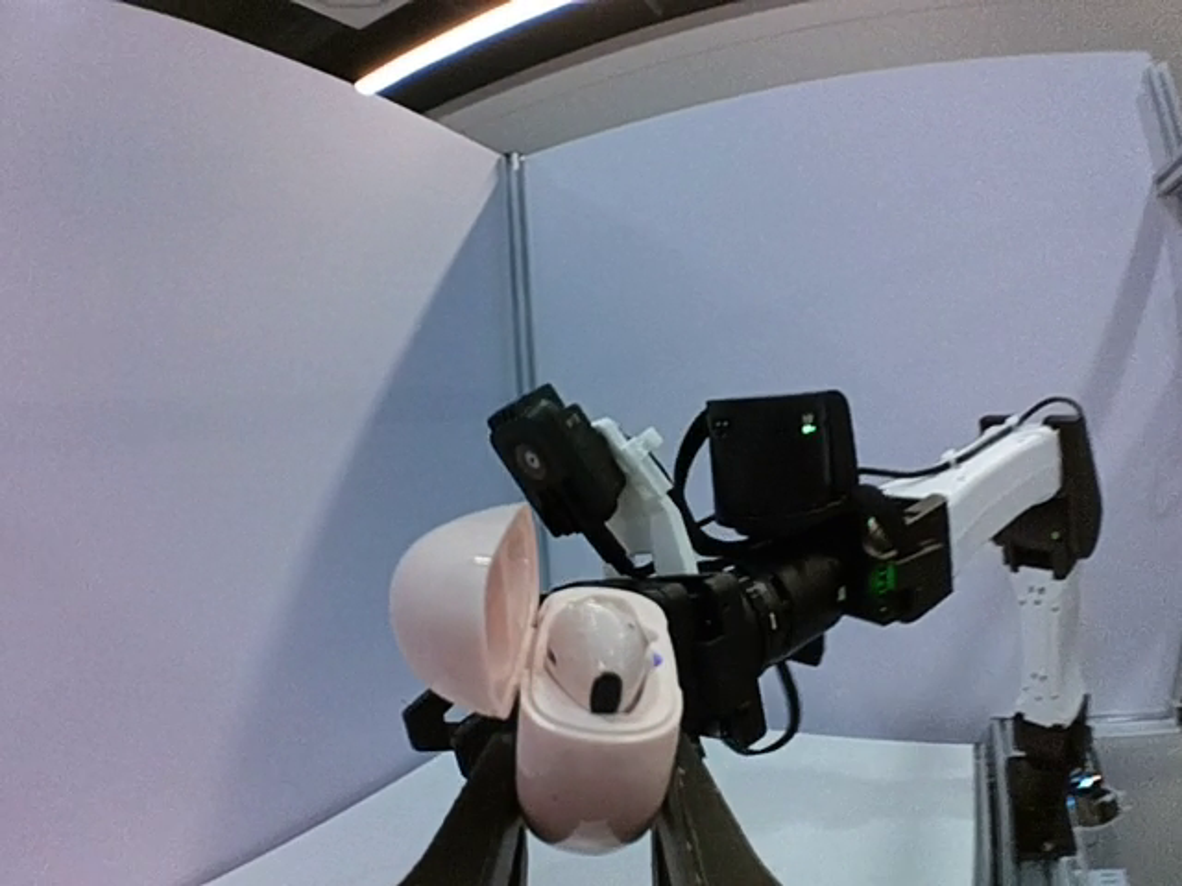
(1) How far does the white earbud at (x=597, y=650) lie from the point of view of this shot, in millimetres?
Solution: I'd estimate 70 millimetres.
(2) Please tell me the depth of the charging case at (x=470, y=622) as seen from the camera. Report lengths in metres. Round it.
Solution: Its depth is about 0.07 metres.
